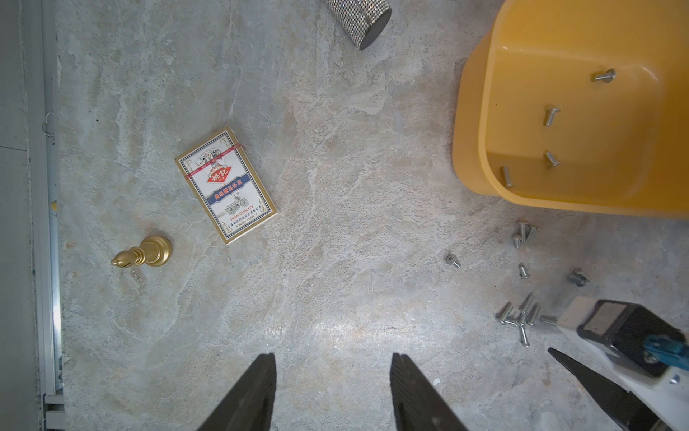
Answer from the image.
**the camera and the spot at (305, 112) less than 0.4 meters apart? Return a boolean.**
true

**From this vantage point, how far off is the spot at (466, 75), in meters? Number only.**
0.222

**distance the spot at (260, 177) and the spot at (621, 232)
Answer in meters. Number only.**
0.396

